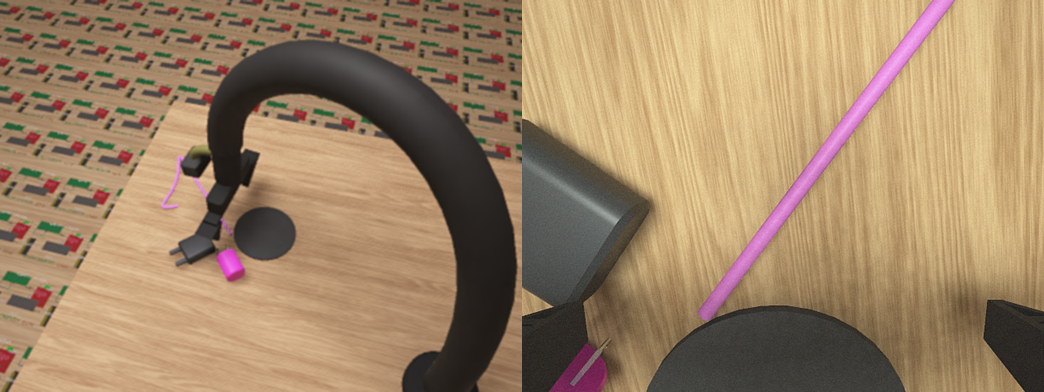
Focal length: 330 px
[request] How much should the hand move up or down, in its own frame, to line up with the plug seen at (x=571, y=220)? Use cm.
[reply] 2.6 centimetres up
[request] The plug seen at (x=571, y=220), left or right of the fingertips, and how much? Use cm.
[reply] 5.8 centimetres left
